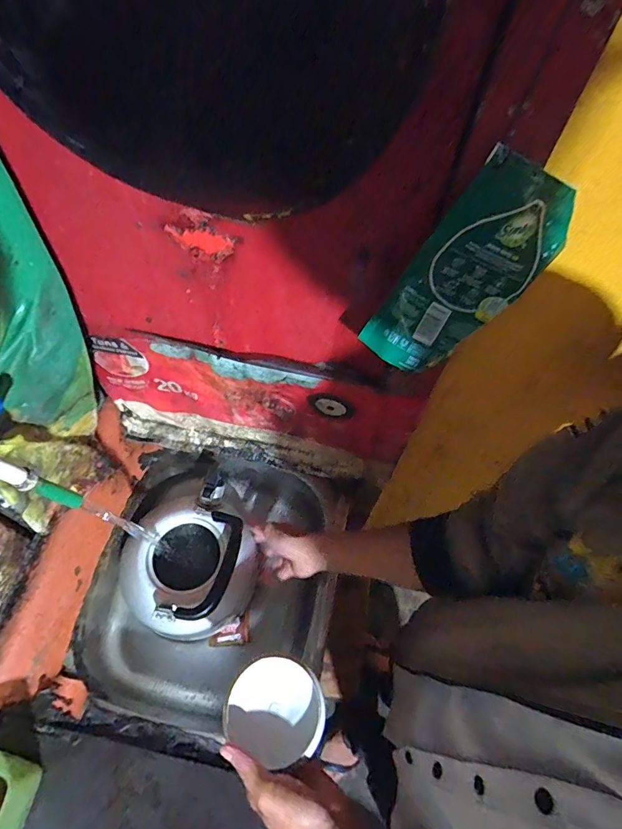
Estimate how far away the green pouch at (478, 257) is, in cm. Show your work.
Edge pixels: (547, 173), (401, 371)
Actual span ≈ 20.5 cm
Span in pixels = √((547 - 401)² + (371 - 173)²) = 246 px
Focal length ≈ 430 px
Distance = focal length × actual span / span in pixels = 430 × 20.5 / 246 = 35.8 cm
